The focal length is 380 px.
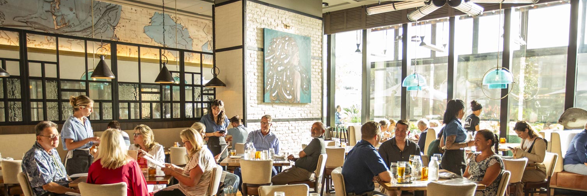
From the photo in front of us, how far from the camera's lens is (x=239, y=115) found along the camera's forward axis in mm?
7555

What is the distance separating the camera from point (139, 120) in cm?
832

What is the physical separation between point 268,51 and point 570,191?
6037 millimetres

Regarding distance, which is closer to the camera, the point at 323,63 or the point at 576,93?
the point at 576,93

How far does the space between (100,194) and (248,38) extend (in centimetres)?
501

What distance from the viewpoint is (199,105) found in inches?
376

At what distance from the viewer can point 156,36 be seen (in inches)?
385

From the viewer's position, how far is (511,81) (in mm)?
5677

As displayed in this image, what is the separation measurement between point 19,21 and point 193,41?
3974mm

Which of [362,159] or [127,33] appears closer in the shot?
[362,159]

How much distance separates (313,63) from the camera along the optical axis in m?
9.18

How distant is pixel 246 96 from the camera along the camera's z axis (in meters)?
7.46

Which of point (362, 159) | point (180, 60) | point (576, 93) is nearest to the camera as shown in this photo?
point (362, 159)

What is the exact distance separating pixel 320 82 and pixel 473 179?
6063mm

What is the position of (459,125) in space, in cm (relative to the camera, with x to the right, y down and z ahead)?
(197, 33, 443)

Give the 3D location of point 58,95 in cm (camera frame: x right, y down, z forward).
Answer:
(-458, -5, 736)

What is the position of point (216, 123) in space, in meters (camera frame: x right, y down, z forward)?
(-1.26, 0.41, 6.18)

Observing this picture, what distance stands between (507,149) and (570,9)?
318 cm

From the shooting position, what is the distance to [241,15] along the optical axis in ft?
24.3

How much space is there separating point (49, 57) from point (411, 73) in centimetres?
817

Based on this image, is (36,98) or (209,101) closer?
(36,98)

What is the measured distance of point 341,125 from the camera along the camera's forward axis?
10.2 m

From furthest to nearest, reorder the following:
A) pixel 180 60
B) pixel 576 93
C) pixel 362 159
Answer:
pixel 180 60 → pixel 576 93 → pixel 362 159
